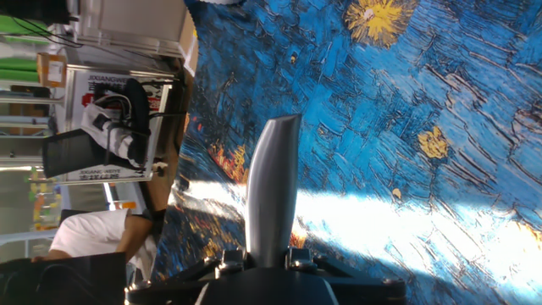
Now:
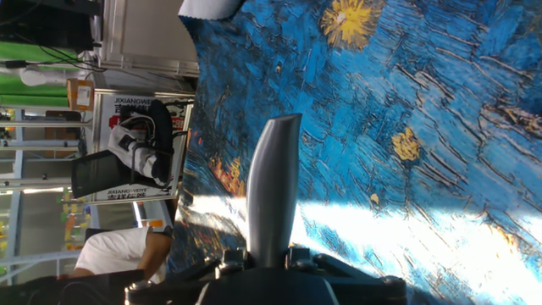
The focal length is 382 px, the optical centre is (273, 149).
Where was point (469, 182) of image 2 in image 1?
[498, 182]
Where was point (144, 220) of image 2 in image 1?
[116, 202]
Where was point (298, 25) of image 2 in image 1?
[319, 17]
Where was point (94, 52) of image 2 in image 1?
[70, 27]
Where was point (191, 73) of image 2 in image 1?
[171, 52]
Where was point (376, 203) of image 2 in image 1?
[398, 198]
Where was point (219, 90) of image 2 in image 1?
[223, 76]
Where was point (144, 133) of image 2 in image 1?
[118, 112]
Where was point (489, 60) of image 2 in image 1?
[526, 68]
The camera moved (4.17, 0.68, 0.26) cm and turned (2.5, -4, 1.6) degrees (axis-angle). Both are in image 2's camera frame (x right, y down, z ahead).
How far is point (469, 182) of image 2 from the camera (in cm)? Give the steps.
Same point in image 1: (498, 182)
Lens distortion: small
With the camera's turn undone = (498, 182) rotated by (-2.5, 4, -1.6) degrees = (538, 194)
Disparity in x = 538 − 469 = 69 px
Pixels from centre = 538 − 273 = 265 px
Depth = (focal length × move right − pixels from centre × move ahead) ÷ disparity = (382 × 4.17 − 265 × 0.26) ÷ 69 = (1592.94 − 68.9) ÷ 69 = 1524.04 ÷ 69 = 22.1 cm
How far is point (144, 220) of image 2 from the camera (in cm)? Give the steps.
Same point in image 1: (116, 202)
Lens distortion: small
With the camera's turn undone = (116, 202) rotated by (-2.5, 4, -1.6) degrees = (147, 221)
Disparity in x = 147 − 144 = 3 px, too small to triangulate
Depth ≈ 462.5 cm
